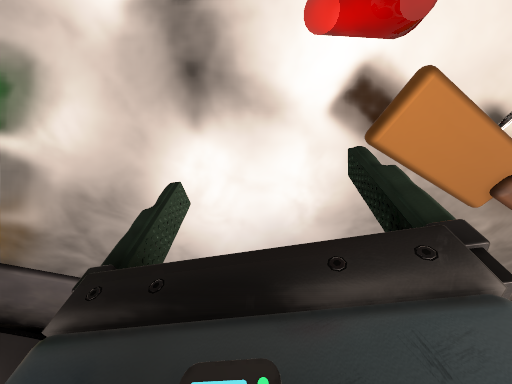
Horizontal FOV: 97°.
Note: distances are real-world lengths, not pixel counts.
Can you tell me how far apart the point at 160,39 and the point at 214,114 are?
6.1cm

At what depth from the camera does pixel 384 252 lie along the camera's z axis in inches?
2.23

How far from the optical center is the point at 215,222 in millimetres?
262

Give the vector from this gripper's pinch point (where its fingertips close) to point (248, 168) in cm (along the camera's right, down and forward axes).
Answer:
(-1.2, -1.4, 7.2)

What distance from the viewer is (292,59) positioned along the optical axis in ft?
0.57

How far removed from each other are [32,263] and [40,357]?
0.31 meters

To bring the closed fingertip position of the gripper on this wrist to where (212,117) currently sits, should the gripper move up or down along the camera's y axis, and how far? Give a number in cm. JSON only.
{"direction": "up", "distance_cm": 5.4}

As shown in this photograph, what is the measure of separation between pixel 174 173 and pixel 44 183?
0.12m

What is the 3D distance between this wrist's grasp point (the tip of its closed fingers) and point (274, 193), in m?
0.10

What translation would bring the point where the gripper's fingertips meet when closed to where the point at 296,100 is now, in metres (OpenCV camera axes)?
(0.030, -0.068, 0.039)

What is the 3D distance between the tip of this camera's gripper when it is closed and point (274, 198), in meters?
0.10

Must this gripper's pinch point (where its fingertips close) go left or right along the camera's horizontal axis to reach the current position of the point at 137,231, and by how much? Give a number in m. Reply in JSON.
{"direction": "left", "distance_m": 0.064}

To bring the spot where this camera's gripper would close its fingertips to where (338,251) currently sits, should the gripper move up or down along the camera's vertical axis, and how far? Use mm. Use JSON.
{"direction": "down", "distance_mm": 25}

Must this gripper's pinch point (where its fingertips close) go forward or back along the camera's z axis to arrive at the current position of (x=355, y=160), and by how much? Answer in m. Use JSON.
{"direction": "back", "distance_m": 0.025}

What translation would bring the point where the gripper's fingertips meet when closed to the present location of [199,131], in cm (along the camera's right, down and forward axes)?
(-5.4, -4.4, 4.5)

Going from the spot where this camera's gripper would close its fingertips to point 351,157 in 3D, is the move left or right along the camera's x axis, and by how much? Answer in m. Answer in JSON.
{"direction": "right", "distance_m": 0.051}

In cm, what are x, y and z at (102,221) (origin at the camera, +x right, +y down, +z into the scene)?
(-16.6, 3.2, 24.4)

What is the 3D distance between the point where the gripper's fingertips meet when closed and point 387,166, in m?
0.07

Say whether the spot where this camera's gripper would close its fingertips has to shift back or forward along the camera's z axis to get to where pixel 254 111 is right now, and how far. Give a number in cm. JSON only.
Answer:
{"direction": "forward", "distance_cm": 4.0}

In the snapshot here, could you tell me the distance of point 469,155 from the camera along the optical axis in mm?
181
